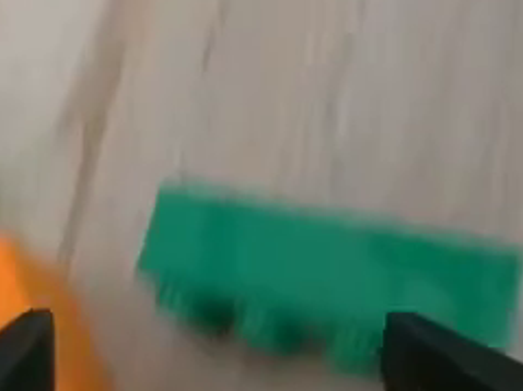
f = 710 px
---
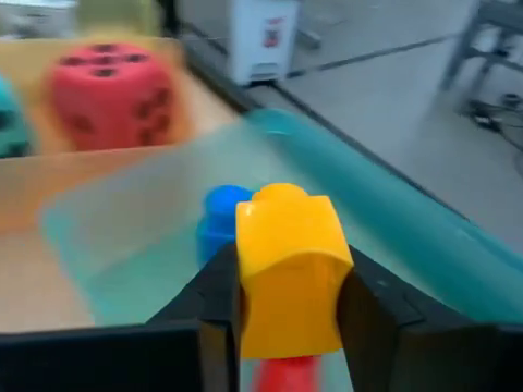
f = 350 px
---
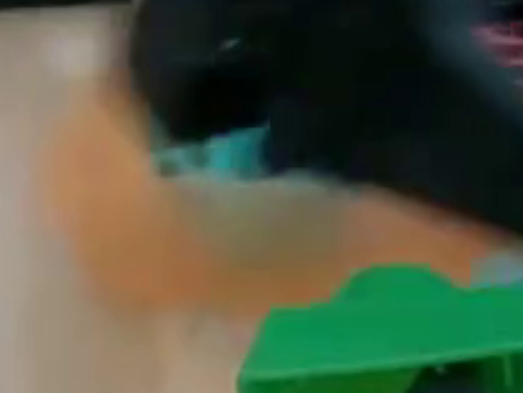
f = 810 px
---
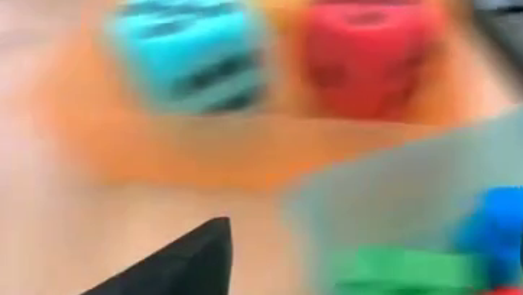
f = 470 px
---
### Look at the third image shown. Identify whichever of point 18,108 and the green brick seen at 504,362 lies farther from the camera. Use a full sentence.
Of the pair point 18,108 and the green brick seen at 504,362, the one farther out is point 18,108.

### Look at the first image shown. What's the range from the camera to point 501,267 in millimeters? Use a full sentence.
Seen from the camera, point 501,267 lies at a depth of 124 mm.

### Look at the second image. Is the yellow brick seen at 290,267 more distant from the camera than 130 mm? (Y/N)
N

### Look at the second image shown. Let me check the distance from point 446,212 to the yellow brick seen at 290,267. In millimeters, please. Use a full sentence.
The distance separating point 446,212 and the yellow brick seen at 290,267 is roughly 170 mm.

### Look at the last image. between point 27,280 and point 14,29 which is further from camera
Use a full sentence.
Looking at point 27,280 and point 14,29, the one further back is point 14,29.

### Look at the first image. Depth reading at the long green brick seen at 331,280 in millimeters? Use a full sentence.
Looking through the camera, the long green brick seen at 331,280 is about 127 mm away.

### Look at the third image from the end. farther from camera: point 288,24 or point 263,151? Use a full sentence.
In terms of distance to the camera, between point 288,24 and point 263,151 the larger belongs to point 288,24.

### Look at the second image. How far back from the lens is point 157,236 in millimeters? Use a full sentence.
Measured from the camera, point 157,236 is 251 mm away.

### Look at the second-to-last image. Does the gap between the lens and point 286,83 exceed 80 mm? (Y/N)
Y

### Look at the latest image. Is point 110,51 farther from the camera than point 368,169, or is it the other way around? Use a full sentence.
Measured from the camera, the farther of point 110,51 and point 368,169 is point 110,51.

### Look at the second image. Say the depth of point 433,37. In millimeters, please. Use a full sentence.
The depth of point 433,37 is 3088 mm.

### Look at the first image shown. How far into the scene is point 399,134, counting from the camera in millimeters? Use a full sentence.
The estimated depth of point 399,134 from the camera is 159 mm.

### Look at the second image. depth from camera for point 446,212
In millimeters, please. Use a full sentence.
Point 446,212 sits 217 mm from the camera.

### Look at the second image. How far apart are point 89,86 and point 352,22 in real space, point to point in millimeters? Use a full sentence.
The 3D distance between point 89,86 and point 352,22 comes to 3439 mm.

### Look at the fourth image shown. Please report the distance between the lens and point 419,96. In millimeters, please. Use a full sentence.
From the lens, point 419,96 is about 315 mm away.

